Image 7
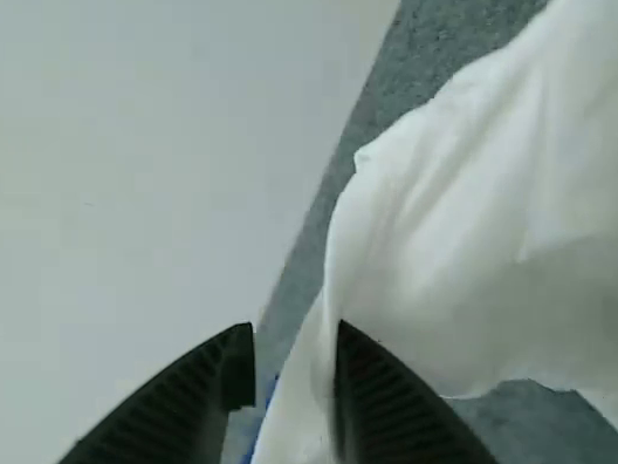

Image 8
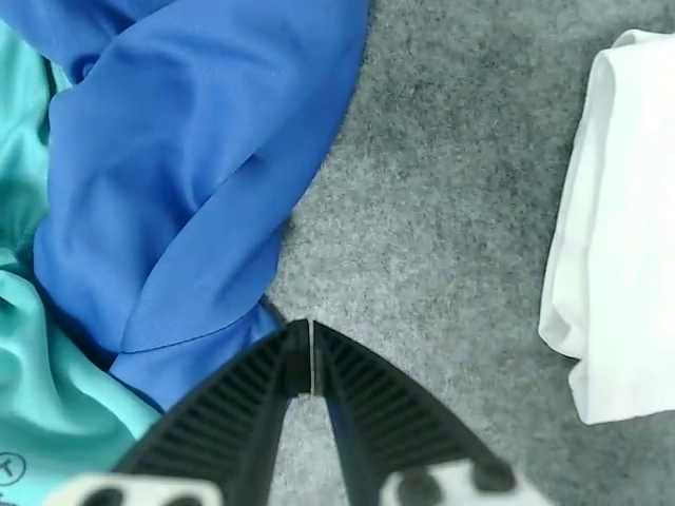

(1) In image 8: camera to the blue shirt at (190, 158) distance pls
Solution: Roughly 18.5 centimetres
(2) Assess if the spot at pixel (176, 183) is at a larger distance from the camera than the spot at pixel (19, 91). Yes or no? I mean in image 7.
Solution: Yes
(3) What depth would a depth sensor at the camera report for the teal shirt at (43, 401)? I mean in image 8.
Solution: Roughly 17.8 centimetres
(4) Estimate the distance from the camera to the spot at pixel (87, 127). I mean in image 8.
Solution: Roughly 16.4 centimetres
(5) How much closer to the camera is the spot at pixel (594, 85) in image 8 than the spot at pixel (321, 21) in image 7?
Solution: 18.9 centimetres
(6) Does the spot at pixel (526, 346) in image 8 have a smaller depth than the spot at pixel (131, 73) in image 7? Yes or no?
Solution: Yes
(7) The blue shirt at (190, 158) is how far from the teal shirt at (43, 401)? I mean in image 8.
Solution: Roughly 10.6 centimetres
